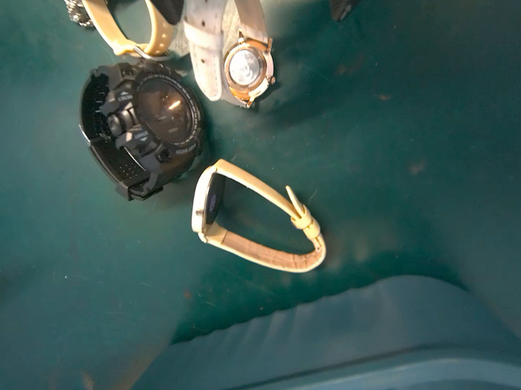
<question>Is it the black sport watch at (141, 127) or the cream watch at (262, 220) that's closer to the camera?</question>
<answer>The black sport watch.</answer>
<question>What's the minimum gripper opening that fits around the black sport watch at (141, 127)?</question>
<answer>Roughly 0.062 m.</answer>
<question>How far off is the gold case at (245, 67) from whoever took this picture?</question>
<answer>Roughly 0.136 m.</answer>
